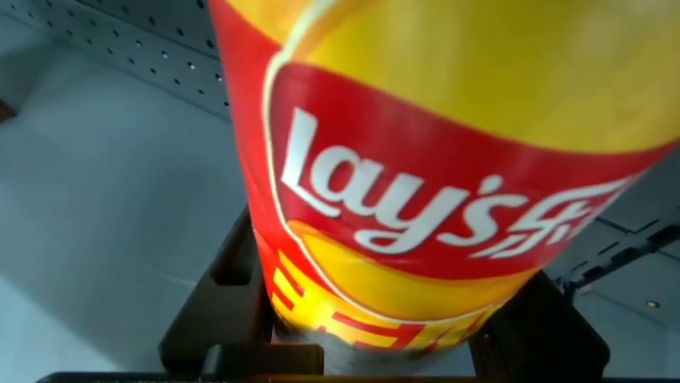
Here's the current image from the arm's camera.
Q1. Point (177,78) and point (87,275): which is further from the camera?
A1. point (177,78)

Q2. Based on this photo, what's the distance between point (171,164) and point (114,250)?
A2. 6.8 cm

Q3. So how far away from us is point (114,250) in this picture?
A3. 20.3 cm

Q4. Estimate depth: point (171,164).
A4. 24.2 cm

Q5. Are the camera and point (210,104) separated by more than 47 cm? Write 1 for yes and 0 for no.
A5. 0

